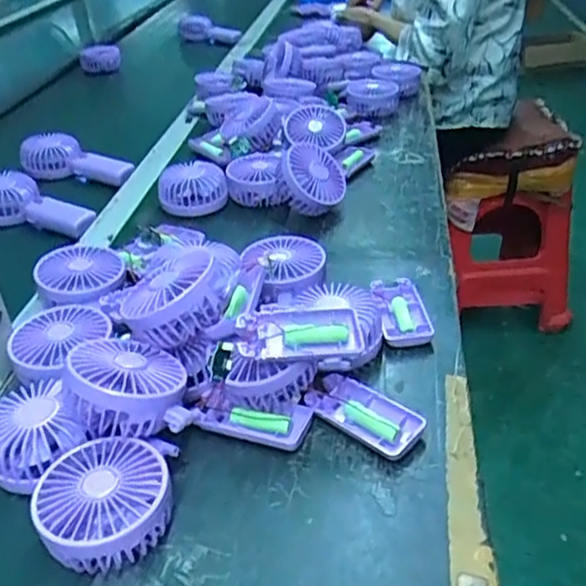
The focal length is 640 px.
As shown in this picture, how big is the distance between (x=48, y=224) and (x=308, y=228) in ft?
1.116

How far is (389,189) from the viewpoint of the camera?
0.865 metres

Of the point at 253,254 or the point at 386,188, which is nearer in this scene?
the point at 253,254

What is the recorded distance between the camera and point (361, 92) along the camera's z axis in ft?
3.577

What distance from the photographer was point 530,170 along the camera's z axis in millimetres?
1505

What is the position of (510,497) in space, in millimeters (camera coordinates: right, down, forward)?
(449, 421, 1321)

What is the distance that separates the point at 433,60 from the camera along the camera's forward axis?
131.1 centimetres

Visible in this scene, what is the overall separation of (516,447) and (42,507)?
121.8 cm

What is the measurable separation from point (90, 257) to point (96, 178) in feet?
1.076

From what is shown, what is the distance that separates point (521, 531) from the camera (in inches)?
49.89

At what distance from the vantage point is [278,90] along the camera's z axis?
1.133 metres

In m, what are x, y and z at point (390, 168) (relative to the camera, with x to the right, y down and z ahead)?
(0.143, -0.182, 0.935)

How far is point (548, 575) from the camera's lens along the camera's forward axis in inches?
47.81

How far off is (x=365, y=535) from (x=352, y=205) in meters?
0.482

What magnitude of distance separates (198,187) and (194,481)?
0.439 metres

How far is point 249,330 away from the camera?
1.613 feet

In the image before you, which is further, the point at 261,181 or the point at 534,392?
the point at 534,392

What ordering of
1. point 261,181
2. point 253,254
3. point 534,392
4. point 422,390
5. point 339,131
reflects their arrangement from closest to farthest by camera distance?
point 422,390
point 253,254
point 261,181
point 339,131
point 534,392

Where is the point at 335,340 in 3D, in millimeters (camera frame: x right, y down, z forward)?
(33, 37, 489)

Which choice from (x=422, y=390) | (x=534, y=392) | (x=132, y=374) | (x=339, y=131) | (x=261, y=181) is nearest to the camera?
(x=132, y=374)

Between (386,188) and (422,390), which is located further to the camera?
(386,188)

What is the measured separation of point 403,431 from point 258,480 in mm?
114

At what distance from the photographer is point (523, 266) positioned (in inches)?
68.71
